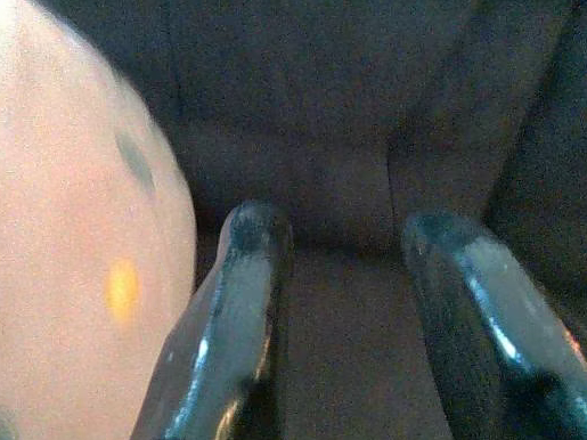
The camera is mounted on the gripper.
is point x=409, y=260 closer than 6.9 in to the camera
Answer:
yes
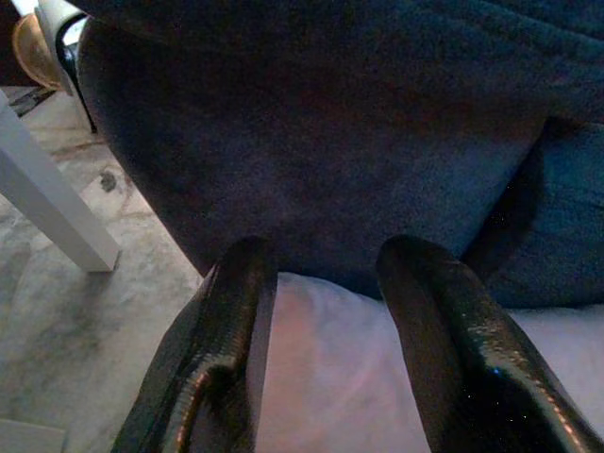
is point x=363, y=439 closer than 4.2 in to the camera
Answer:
no
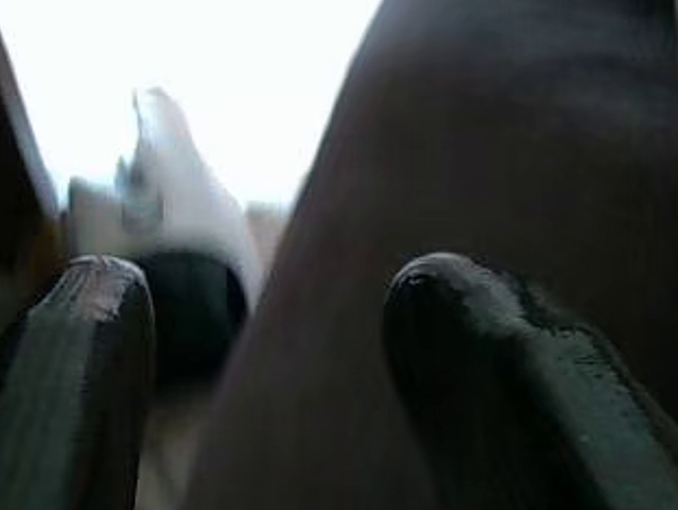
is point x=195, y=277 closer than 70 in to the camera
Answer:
yes
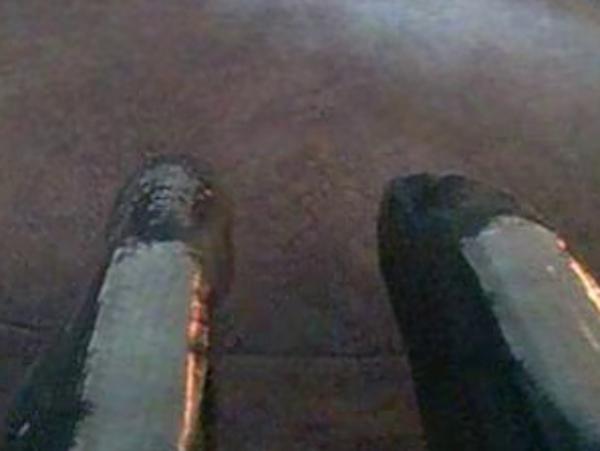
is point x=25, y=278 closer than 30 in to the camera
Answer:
yes
